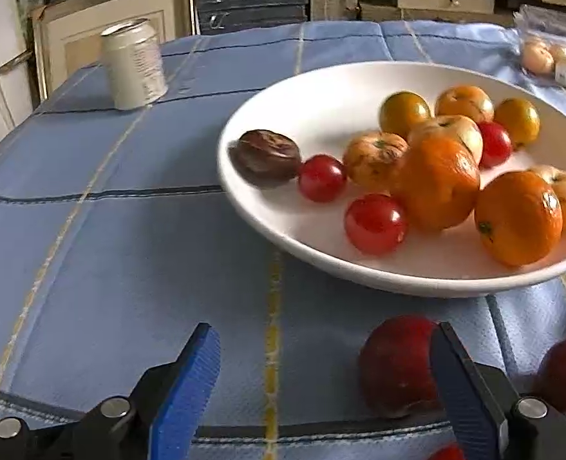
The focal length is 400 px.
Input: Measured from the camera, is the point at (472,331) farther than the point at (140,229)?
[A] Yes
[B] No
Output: B
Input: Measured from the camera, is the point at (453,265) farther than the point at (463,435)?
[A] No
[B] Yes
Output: B
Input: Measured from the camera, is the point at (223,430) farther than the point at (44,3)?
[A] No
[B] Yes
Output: A
